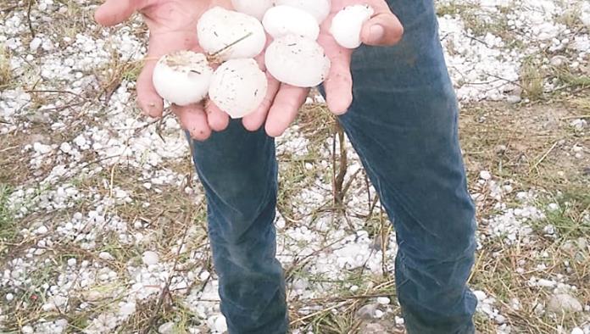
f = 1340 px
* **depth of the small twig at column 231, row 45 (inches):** 44.0
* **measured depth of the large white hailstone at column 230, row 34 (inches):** 43.7
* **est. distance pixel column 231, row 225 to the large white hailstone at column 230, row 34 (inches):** 6.9
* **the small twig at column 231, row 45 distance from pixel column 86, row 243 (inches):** 18.8
